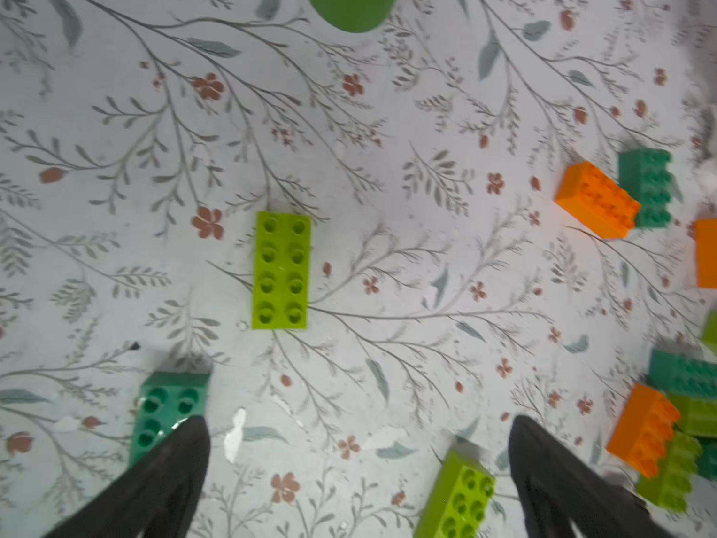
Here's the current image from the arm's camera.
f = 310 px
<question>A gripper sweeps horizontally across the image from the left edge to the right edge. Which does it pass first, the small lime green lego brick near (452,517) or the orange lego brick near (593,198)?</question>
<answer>The small lime green lego brick.</answer>
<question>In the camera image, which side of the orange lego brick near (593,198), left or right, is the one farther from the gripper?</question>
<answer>Right.</answer>
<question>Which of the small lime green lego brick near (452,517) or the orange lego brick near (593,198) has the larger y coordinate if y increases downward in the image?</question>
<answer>The small lime green lego brick.</answer>
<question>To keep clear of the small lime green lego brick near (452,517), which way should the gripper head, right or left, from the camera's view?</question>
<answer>Left.</answer>
